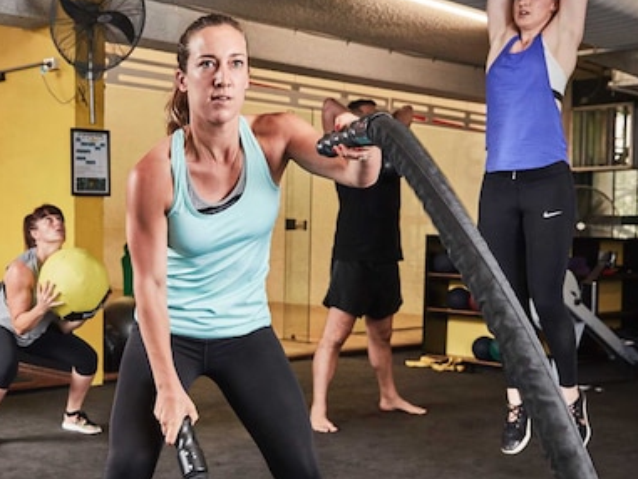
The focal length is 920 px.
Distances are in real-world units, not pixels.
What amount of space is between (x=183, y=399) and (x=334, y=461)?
2245 mm

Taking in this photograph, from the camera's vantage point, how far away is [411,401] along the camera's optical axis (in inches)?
211

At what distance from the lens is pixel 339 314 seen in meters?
4.51

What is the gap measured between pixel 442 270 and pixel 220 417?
2789 millimetres

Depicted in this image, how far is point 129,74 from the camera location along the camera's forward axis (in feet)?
19.7

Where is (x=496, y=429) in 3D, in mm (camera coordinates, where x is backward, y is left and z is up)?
(-4633, -846, -925)

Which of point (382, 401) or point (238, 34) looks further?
point (382, 401)

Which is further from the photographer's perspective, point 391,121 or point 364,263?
point 364,263

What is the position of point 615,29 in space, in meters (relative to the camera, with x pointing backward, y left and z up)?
(-5.77, -1.72, 1.24)

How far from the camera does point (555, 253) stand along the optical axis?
2630 mm

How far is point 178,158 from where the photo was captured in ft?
5.85

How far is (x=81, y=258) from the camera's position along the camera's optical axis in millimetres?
3693

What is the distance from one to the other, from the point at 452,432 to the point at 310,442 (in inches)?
110

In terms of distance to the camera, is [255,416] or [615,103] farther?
[615,103]

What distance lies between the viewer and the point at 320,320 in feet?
24.7

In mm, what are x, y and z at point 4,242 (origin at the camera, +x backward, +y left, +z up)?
(-5875, 2089, -16)

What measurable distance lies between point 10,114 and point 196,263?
435 cm

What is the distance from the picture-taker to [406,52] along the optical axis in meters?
8.07

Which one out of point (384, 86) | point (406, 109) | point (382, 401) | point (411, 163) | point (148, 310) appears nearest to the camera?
point (411, 163)

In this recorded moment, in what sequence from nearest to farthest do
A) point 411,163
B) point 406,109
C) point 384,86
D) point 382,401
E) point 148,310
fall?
point 411,163 → point 148,310 → point 406,109 → point 382,401 → point 384,86

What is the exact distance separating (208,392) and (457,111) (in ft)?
15.1

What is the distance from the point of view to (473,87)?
891cm

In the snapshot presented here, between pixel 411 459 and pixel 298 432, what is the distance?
2223 mm
